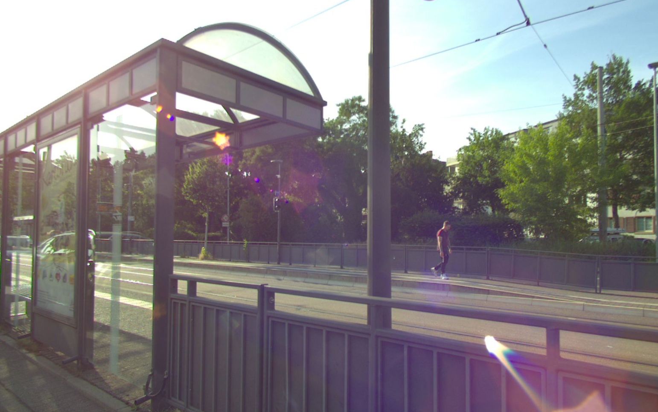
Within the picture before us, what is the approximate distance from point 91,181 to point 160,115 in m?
1.40

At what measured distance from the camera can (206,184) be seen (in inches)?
823

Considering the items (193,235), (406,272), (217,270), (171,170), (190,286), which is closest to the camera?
(171,170)

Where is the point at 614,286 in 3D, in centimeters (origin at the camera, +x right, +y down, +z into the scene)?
(730, 202, 1112)

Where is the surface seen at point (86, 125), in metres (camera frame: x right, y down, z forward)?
(-2.20, -0.70, 3.80)

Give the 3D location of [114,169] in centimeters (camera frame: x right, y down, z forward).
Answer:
(-176, -29, 343)

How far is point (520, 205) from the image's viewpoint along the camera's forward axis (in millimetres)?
25060

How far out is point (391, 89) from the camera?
1990 millimetres

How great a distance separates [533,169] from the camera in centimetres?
2551

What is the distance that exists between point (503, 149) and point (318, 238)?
48.2ft

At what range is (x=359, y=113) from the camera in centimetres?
191

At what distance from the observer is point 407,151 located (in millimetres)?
40556

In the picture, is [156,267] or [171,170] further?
[156,267]

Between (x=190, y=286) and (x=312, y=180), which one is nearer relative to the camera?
(x=190, y=286)

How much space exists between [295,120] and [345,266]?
1284 cm

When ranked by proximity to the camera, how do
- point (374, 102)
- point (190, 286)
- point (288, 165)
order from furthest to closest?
point (288, 165)
point (190, 286)
point (374, 102)

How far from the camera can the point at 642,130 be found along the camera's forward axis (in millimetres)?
33594

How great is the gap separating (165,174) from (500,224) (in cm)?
2364

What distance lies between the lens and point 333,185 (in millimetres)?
29927

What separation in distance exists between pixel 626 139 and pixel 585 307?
109 ft

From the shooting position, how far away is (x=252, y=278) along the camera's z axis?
15658 millimetres

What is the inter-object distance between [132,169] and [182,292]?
17.5 ft

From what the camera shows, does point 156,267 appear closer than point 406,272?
No
